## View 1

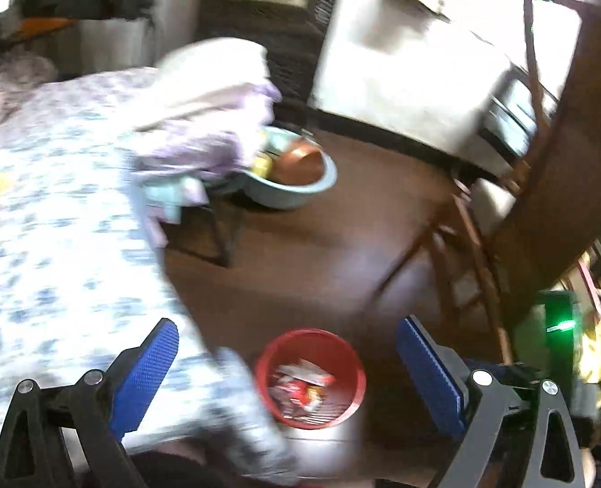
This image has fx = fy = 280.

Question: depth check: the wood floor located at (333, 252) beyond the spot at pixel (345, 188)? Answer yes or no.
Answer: No

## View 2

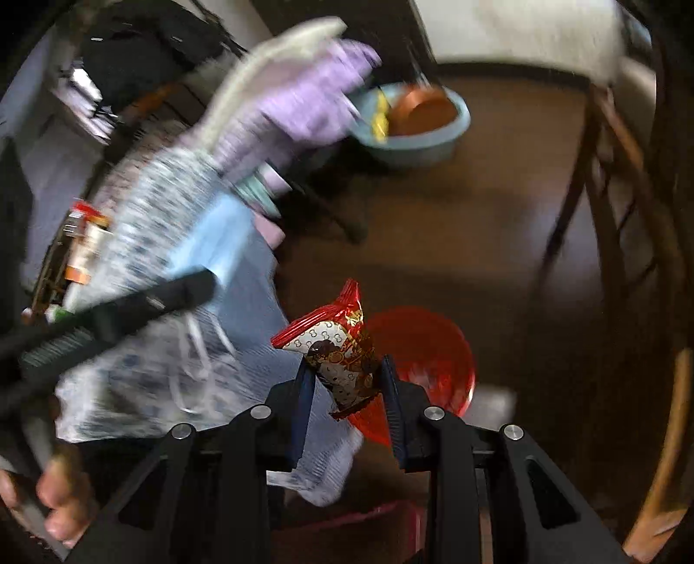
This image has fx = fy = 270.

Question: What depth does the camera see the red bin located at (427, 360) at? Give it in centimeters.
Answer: 49.5 centimeters

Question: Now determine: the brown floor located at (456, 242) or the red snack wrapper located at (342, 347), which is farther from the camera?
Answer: The brown floor

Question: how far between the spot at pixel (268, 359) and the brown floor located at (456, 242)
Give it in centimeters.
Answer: 52.3 centimeters

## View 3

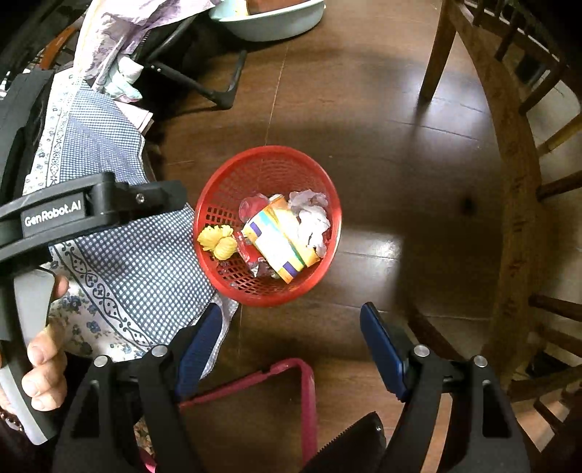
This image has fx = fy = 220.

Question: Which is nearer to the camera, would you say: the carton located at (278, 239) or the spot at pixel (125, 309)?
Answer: The spot at pixel (125, 309)

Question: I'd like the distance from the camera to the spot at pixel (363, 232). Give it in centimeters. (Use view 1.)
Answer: 104.9 centimeters

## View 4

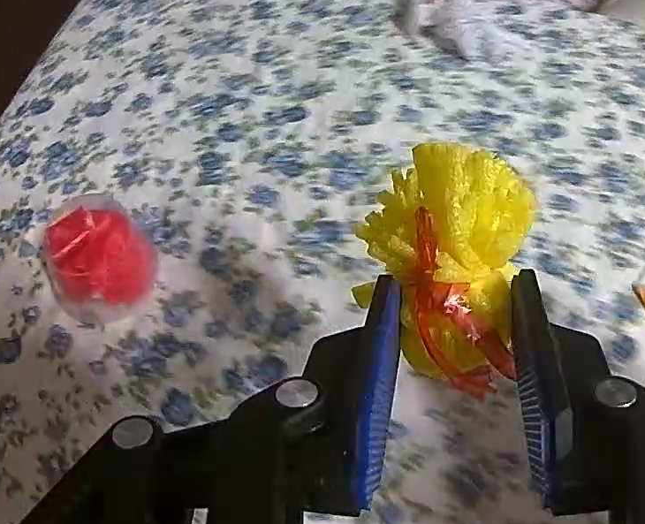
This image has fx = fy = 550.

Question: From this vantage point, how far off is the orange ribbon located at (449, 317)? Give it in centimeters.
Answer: 11.1 centimeters

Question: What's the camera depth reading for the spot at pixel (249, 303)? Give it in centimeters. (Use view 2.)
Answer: 44.5 centimeters

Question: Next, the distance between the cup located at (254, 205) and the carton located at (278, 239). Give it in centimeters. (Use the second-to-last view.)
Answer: 8.9 centimeters

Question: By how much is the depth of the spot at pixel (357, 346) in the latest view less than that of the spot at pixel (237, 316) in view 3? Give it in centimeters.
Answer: 39.5 centimeters

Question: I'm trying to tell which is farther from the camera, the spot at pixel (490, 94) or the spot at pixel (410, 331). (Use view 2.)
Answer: The spot at pixel (490, 94)

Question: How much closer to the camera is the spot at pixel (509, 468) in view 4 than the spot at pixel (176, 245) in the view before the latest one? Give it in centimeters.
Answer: 7.4 centimeters

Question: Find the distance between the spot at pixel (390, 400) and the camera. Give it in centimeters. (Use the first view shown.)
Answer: 65.9 centimeters

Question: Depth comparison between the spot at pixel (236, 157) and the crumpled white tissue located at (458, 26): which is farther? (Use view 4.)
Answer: The crumpled white tissue located at (458, 26)

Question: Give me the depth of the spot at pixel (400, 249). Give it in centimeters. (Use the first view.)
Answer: 104.3 centimeters

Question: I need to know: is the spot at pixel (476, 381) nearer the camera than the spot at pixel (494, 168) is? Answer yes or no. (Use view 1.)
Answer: Yes

